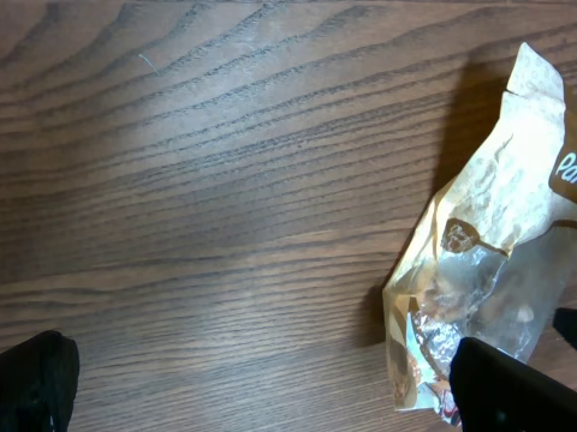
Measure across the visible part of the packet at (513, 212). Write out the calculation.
Real span ≈ 19.4 cm
Edges: (411, 409), (574, 97)
Apparent span = √((574 − 411)² + (409 − 97)²) = 352 px
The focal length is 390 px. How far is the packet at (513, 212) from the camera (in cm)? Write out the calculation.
Depth = focal length × real span ÷ apparent span = 390 × 19.4 ÷ 352 = 21.5 cm
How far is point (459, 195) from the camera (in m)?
0.222
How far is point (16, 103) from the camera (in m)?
0.168
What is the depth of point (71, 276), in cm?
19.2
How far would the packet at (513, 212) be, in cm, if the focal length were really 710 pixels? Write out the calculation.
Depth = focal length × real span ÷ apparent span = 710 × 19.4 ÷ 352 = 39.1 cm
